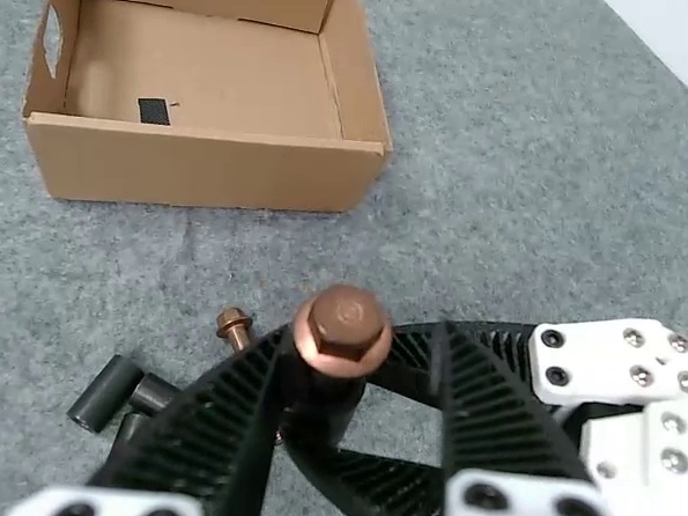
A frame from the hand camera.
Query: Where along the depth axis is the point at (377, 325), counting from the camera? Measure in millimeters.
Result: 102 millimeters
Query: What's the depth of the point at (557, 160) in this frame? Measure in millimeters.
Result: 452 millimeters
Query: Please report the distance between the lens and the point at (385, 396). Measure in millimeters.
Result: 295 millimeters
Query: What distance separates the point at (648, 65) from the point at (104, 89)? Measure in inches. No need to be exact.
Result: 22 inches
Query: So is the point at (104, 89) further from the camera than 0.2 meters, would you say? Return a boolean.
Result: true
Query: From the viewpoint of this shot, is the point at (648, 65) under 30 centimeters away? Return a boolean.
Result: false
